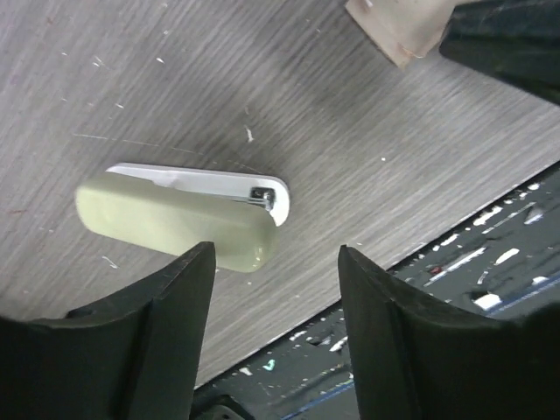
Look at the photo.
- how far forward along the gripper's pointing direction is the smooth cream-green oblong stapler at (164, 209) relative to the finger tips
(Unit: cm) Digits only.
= 1.7
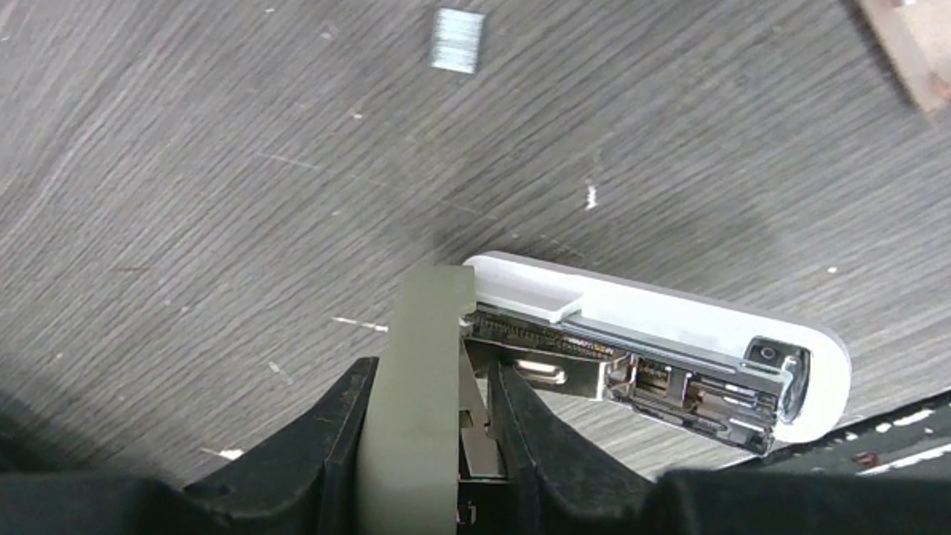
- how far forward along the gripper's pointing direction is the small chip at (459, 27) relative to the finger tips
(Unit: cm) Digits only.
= 7.7
